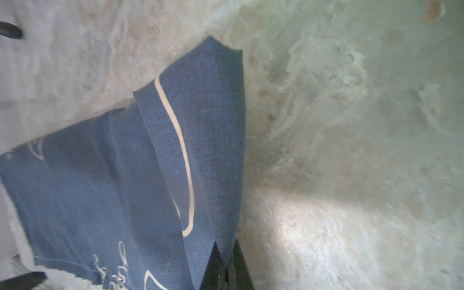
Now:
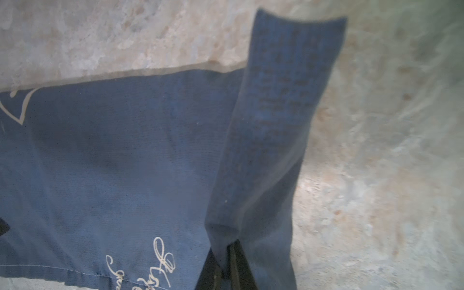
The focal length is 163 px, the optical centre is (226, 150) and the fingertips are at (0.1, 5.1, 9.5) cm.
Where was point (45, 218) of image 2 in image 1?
[62, 226]
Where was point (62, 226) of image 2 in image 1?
[70, 231]
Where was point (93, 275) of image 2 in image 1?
[90, 270]
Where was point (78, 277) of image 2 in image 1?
[82, 271]
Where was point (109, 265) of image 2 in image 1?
[96, 263]
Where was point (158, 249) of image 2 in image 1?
[122, 251]
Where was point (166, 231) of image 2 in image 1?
[124, 236]
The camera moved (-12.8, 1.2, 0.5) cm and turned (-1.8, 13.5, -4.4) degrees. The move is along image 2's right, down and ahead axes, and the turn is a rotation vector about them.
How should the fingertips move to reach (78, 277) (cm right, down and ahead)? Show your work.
Same point in image 1: (82, 271)
Lens distortion: small
Corrected for the turn = (82, 271) rotated by (1.8, -13.5, 4.4) degrees = (-13, 283)
Disparity in x = -13 − 78 = -91 px
Pixels from centre = -13 − 226 = -239 px
Depth = (focal length × move right − pixels from centre × move ahead) / disparity = (163 × (-12.8) − (-239) × 0.5) / (-91) = (-2086.4 − (-119.5)) / (-91) = -1966.9 / (-91) = 21.6 cm
Right of the camera ≈ -19.8 cm
Down from the camera ≈ 15.7 cm
Offset = (right, down, depth) − fingertips = (-19.8, 15.7, 21.6) − (0.1, 5.1, 9.5) = (-19.9, 10.6, 12.1) cm
Is that point where the fingertips would close? no
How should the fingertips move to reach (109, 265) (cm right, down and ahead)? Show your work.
Same point in image 1: (96, 263)
Lens distortion: small
Corrected for the turn = (96, 263) rotated by (1.8, -13.5, 4.4) degrees = (10, 271)
Disparity in x = 10 − 109 = -99 px
Pixels from centre = 10 − 226 = -216 px
Depth = (focal length × move right − pixels from centre × move ahead) / disparity = (163 × (-12.8) − (-216) × 0.5) / (-99) = (-2086.4 − (-108)) / (-99) = -1978.4 / (-99) = 20.0 cm
Right of the camera ≈ -14.3 cm
Down from the camera ≈ 13.1 cm
Offset = (right, down, depth) − fingertips = (-14.3, 13.1, 20.0) − (0.1, 5.1, 9.5) = (-14.4, 8.0, 10.5) cm
Is that point where the fingertips would close? no
